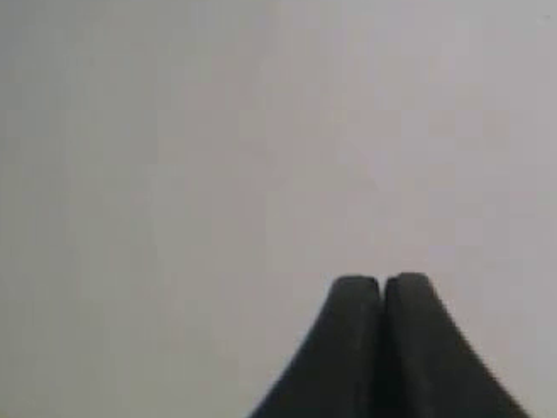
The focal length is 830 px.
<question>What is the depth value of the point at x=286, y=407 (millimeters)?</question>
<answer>88 mm</answer>
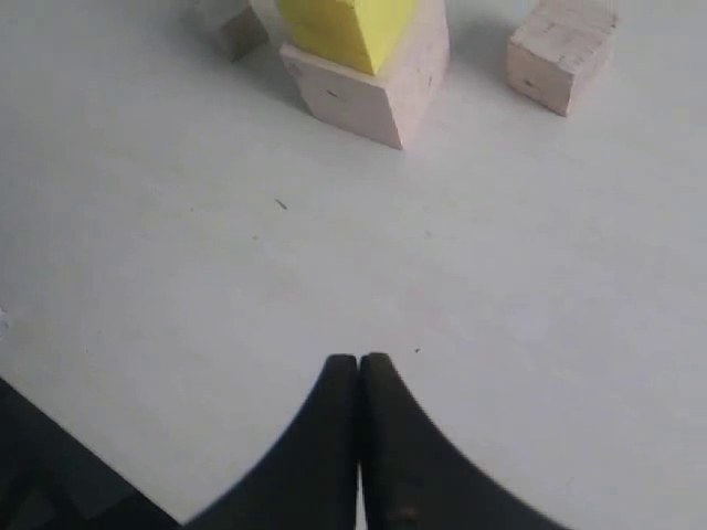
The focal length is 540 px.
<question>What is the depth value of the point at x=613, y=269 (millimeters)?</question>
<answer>339 mm</answer>
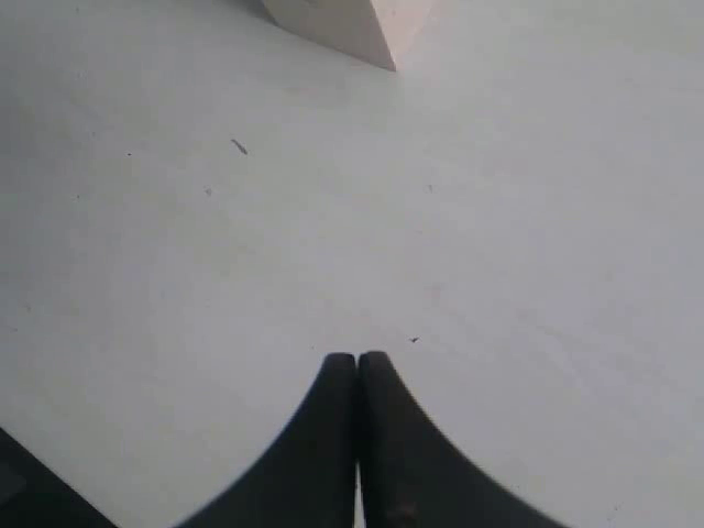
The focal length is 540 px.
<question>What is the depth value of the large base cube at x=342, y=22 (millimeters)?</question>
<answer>280 mm</answer>
